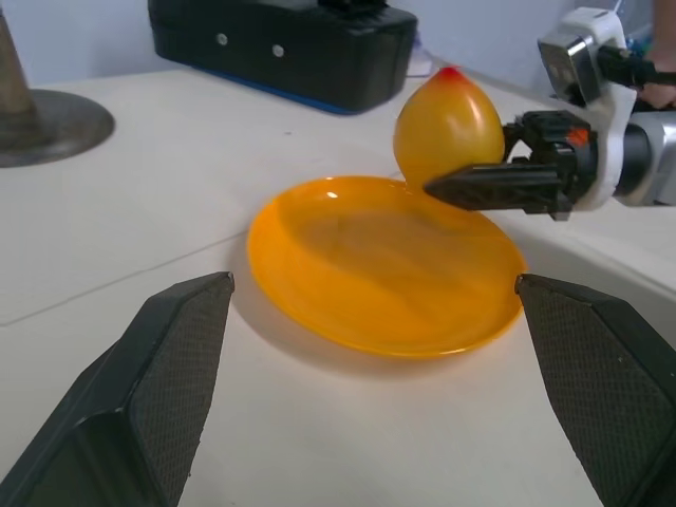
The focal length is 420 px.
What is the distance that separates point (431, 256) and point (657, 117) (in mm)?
161

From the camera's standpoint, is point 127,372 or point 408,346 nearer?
point 127,372

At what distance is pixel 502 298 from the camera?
0.911 feet

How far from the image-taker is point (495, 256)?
31.2cm

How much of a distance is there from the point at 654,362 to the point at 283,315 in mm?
210

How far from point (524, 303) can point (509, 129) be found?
0.207 meters

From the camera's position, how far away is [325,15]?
1.608ft

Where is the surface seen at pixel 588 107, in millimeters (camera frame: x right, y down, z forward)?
(149, -88, 245)

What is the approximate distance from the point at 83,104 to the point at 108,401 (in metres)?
0.493

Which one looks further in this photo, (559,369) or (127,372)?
(559,369)

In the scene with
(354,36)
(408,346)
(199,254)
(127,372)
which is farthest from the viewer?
(354,36)

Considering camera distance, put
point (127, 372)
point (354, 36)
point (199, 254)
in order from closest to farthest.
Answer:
1. point (127, 372)
2. point (199, 254)
3. point (354, 36)

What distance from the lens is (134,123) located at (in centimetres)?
45.0

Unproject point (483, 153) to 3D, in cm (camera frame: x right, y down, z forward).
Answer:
(8.4, -5.9, 24.1)

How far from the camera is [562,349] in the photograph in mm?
82

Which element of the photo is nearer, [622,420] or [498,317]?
[622,420]

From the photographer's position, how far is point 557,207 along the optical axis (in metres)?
0.241

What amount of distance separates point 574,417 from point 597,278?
28.6 cm

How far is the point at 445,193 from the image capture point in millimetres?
249

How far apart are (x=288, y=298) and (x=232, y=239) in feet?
0.275

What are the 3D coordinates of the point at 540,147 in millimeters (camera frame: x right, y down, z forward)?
(120, -65, 247)

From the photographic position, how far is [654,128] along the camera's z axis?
0.240 m

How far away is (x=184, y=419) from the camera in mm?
73
